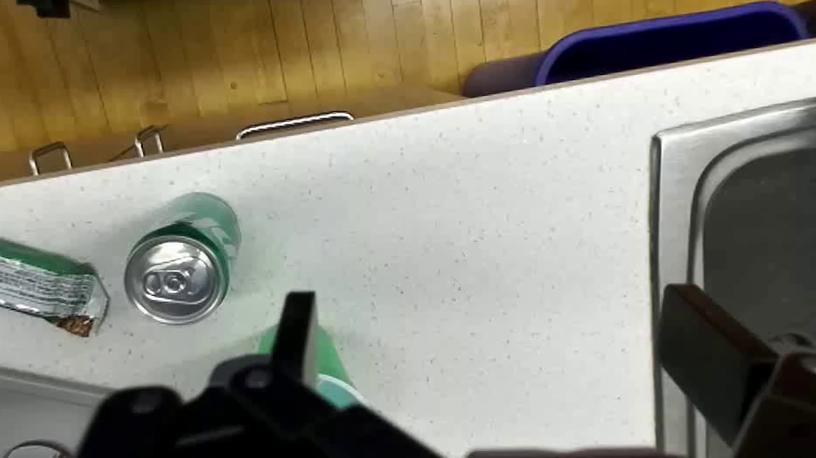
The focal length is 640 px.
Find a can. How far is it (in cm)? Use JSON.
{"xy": [183, 256], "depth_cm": 34.6}
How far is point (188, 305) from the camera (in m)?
0.354
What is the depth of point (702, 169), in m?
0.486
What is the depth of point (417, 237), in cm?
47.1
